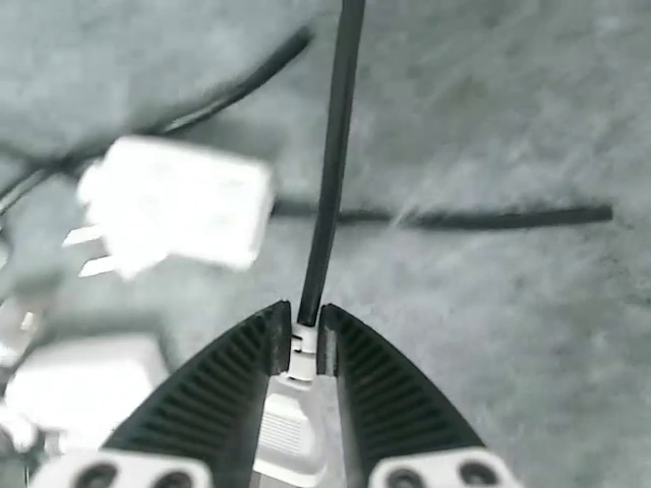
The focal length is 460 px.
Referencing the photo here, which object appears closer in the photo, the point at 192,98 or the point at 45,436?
the point at 192,98

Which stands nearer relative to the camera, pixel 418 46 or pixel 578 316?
pixel 418 46

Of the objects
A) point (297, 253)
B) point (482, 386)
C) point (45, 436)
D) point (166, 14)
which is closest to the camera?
point (166, 14)

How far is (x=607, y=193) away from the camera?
0.153m

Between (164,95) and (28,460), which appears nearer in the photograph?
(164,95)

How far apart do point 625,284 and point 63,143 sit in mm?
202

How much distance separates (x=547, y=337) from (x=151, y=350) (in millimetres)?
153

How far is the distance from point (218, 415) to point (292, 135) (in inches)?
3.65

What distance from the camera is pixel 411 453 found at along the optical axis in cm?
8.0

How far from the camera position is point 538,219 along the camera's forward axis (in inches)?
6.15

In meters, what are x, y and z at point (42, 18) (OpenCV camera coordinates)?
(-0.090, -0.069, 0.139)

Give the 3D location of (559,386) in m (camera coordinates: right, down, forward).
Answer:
(0.090, 0.057, 0.185)

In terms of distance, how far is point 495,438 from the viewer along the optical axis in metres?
0.197

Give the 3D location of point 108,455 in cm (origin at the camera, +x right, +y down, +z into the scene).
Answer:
(-3.6, 3.4, 7.3)

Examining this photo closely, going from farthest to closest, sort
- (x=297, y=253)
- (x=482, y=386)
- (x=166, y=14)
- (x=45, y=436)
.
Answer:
(x=45, y=436) → (x=482, y=386) → (x=297, y=253) → (x=166, y=14)

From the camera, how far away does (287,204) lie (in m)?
0.159

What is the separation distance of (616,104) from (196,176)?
0.131 m

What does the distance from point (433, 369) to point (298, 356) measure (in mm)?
80

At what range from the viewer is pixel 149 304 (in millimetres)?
178

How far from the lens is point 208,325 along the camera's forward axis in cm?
18.0

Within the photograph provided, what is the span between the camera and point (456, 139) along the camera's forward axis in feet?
0.485

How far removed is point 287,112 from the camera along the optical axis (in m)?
0.147

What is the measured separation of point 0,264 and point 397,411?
0.164 m
